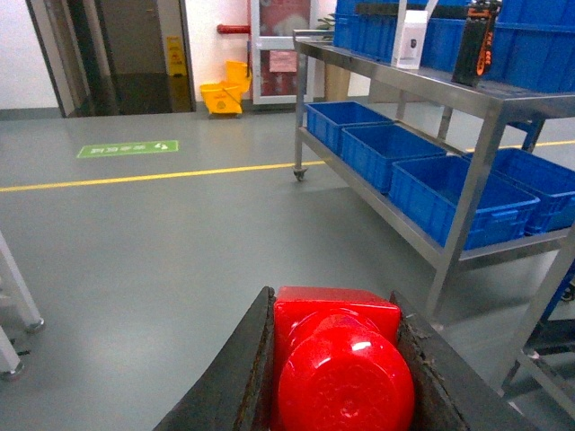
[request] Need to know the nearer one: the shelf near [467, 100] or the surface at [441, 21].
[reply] the shelf near [467, 100]
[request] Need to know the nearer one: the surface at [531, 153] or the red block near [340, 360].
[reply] the red block near [340, 360]
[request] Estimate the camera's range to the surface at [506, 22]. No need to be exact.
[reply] ~114 cm
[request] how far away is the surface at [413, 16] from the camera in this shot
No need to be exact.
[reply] ~130 cm
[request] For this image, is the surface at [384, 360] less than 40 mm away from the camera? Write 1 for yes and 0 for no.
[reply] 0
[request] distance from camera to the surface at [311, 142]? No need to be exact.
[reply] ~216 cm
